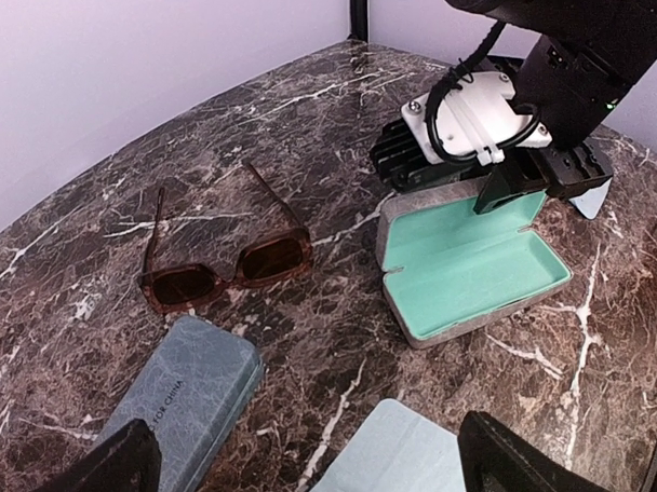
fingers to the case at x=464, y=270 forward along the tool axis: 199 mm
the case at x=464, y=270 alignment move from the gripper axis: right 134 mm; down 52 mm
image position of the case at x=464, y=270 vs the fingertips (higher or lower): higher
